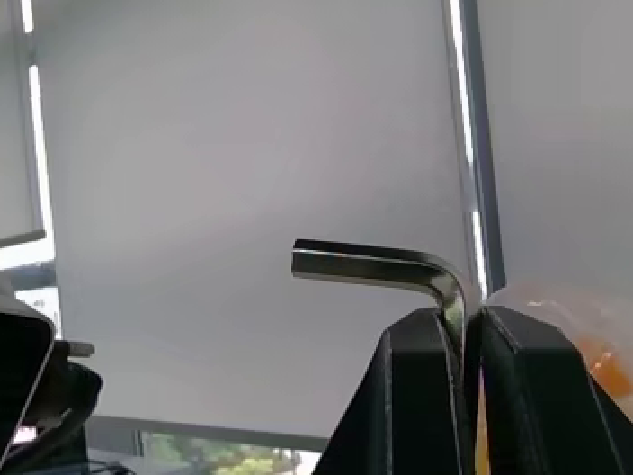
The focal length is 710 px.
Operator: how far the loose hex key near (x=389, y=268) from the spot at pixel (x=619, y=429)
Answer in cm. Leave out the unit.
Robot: 4.4
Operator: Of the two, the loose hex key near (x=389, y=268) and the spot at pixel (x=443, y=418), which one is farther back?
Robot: loose hex key near (x=389, y=268)
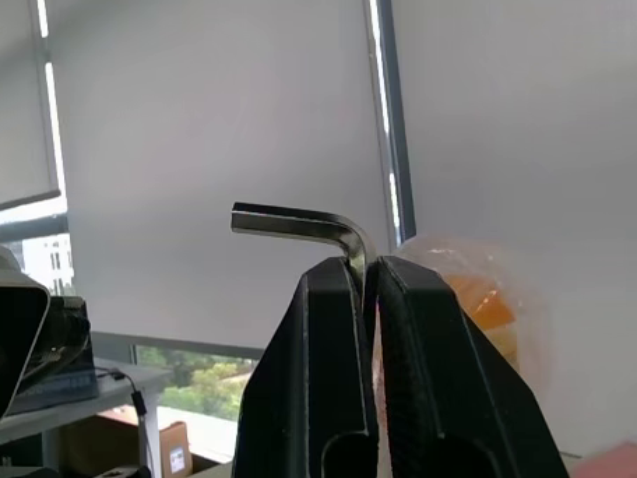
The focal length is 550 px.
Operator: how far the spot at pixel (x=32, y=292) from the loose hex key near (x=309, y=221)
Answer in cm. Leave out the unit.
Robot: 7.4
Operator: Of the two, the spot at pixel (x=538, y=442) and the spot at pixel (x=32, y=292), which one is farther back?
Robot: spot at pixel (x=32, y=292)
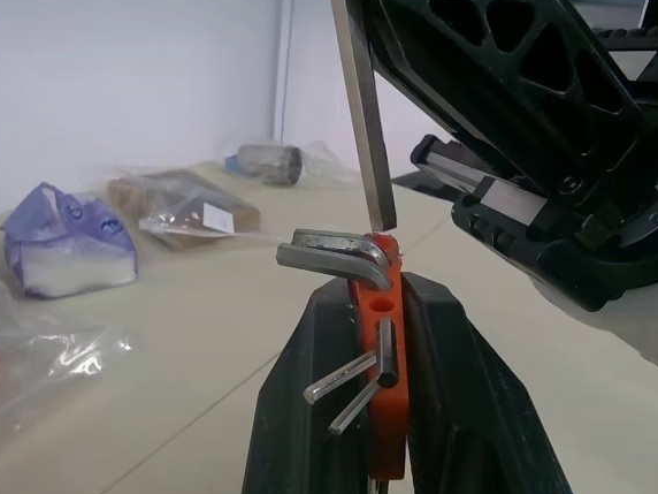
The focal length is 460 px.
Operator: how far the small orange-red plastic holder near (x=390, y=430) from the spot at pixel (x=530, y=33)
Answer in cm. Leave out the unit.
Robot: 6.8
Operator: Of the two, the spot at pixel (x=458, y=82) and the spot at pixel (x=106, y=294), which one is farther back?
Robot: spot at pixel (x=106, y=294)
